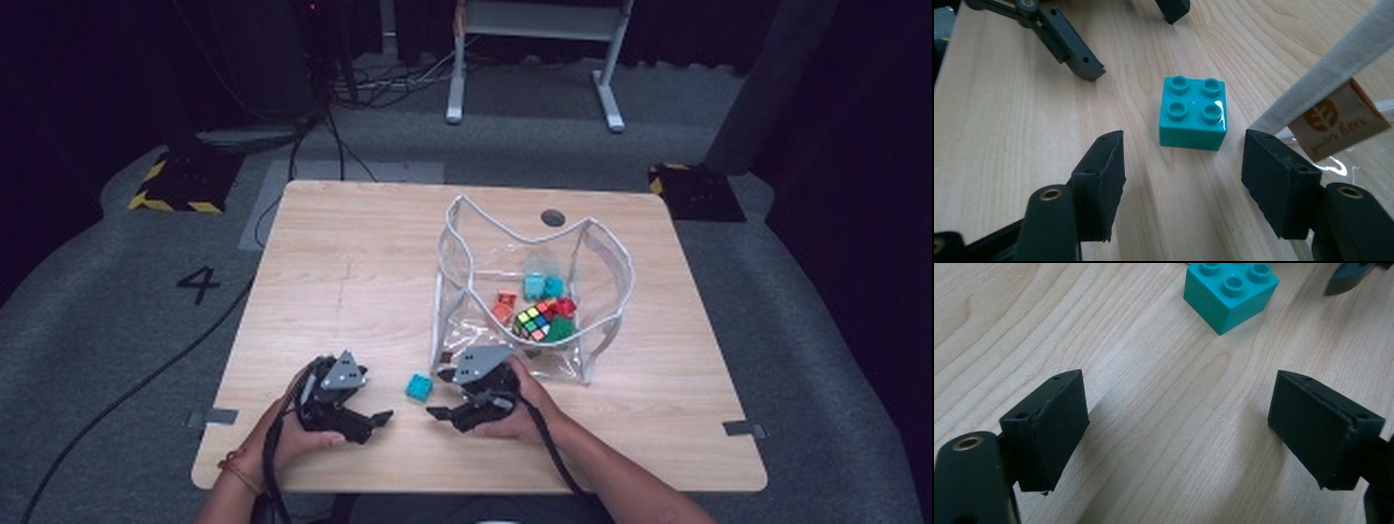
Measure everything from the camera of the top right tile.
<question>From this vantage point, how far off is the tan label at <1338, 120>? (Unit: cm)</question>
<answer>7.8 cm</answer>
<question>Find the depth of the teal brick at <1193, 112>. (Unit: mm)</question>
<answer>111 mm</answer>
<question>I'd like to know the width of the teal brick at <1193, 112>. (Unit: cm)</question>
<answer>3.0 cm</answer>
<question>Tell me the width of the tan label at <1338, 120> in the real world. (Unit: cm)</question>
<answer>1.7 cm</answer>
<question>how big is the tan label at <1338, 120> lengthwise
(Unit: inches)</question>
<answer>1.2 in</answer>
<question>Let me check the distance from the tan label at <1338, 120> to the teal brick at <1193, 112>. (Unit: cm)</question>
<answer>5.6 cm</answer>
